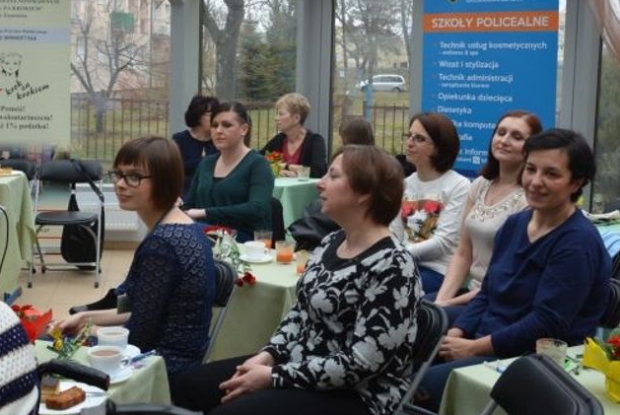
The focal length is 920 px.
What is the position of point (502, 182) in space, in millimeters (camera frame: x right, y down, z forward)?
(801, -105, 3890)

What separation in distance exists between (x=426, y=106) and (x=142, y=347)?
3.65 metres

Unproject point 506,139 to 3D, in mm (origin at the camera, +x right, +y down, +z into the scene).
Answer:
(811, -283, 3853)

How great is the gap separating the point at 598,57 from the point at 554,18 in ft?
1.43

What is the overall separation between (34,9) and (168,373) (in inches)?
193

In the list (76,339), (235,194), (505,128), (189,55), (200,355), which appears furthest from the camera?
(189,55)

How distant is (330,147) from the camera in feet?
23.6

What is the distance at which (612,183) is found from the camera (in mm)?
5723

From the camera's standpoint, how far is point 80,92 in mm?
7635

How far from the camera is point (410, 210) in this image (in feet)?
14.1

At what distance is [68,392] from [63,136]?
5.25 meters

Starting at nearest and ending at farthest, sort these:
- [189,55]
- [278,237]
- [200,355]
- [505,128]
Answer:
[200,355] → [505,128] → [278,237] → [189,55]

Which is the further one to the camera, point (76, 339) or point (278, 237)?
point (278, 237)

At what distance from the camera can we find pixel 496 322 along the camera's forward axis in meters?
3.16

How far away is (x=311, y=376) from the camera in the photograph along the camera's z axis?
2.54m

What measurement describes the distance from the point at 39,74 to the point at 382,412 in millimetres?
5222

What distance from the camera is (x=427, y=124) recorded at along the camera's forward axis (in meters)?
4.33

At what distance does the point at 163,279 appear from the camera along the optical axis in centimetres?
267

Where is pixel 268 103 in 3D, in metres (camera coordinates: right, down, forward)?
(-0.33, -0.83, 7.37)

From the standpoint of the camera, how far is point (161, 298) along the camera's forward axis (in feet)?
8.79

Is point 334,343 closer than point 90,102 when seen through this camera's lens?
Yes

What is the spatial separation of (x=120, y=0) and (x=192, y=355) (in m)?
5.38

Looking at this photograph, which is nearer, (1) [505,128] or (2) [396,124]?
(1) [505,128]
